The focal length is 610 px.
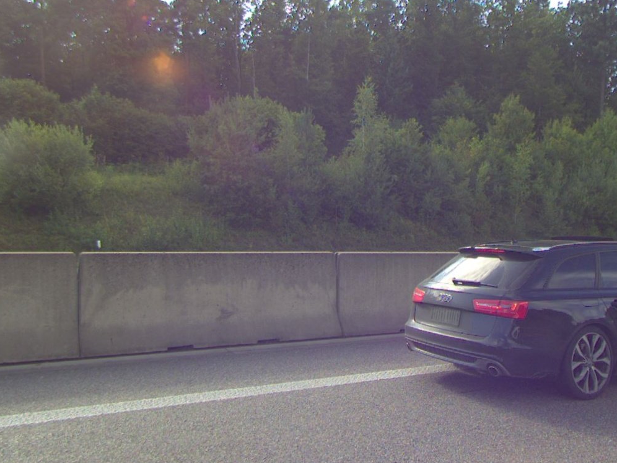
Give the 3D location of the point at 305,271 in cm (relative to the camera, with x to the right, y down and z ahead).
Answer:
(-4, 54, 856)

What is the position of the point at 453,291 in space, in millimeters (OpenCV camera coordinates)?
(1357, 541, 5645)

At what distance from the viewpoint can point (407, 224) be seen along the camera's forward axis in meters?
36.2

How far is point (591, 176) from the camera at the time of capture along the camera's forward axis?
149ft

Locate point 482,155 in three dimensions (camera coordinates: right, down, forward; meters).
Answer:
(12.15, -5.02, 41.97)

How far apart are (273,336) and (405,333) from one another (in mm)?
2697

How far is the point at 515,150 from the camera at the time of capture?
41.0m

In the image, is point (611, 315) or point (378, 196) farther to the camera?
point (378, 196)

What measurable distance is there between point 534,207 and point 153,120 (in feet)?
91.9

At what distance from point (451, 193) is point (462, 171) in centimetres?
554

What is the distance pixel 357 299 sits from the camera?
902 cm

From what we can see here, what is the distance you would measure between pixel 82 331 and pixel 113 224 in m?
21.5

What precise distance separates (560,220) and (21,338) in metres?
40.0

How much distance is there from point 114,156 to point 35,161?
12.4m

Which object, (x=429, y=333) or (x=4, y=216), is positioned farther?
(x=4, y=216)

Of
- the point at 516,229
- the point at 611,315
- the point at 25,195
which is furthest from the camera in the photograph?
the point at 516,229

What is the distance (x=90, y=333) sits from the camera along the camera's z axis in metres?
7.20

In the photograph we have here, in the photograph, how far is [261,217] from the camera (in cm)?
3272

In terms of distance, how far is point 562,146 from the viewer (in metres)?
49.4

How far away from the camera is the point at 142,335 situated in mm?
7384

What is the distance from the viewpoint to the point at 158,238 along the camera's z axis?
92.9 feet

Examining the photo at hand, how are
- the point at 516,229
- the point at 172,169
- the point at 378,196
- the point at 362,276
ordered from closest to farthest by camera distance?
the point at 362,276 < the point at 172,169 < the point at 378,196 < the point at 516,229

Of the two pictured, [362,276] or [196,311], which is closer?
[196,311]
